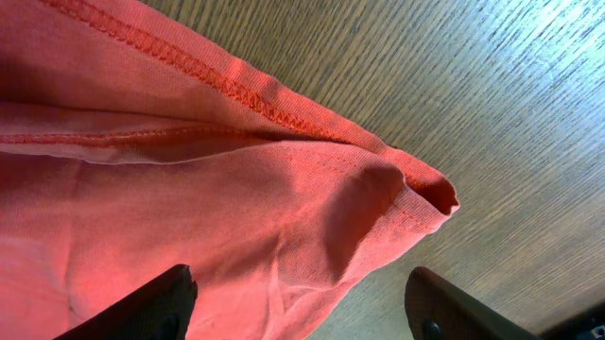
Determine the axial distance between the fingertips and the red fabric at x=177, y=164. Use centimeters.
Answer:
5 centimeters
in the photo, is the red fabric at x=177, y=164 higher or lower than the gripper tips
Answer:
Higher
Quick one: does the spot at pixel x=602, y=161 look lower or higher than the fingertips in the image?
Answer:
Higher
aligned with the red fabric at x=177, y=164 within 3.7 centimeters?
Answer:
No
